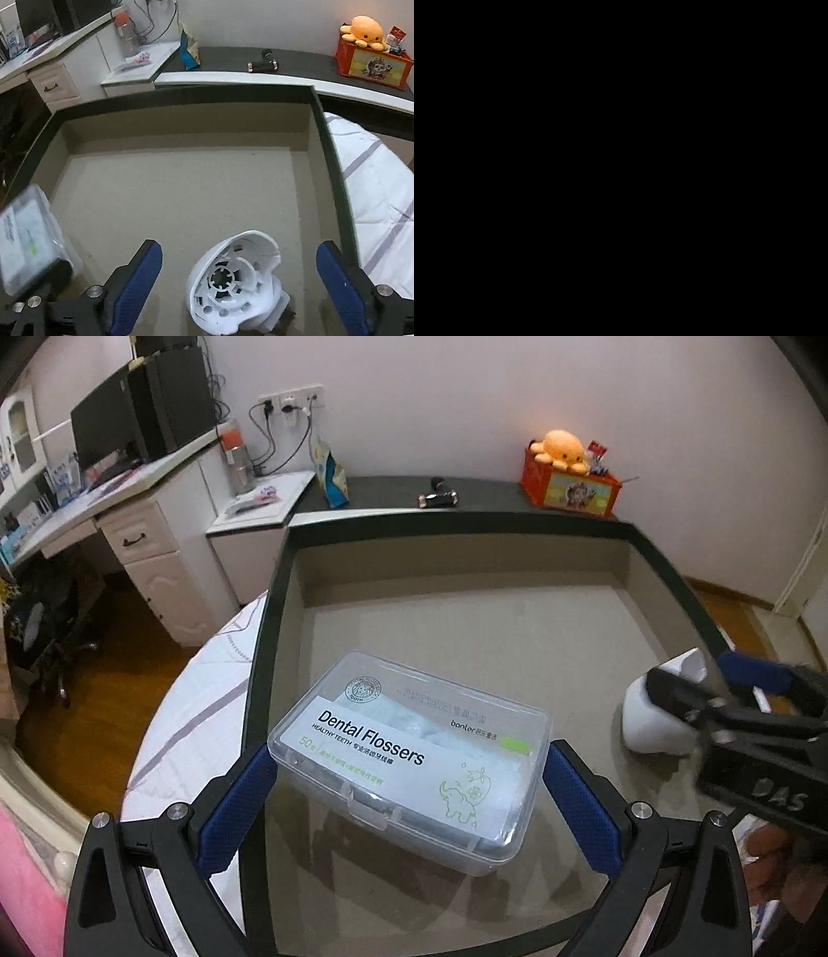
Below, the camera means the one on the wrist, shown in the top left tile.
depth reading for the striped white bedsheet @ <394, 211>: 147 mm
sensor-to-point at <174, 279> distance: 151 mm
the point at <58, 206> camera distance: 211 mm
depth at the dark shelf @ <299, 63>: 905 mm
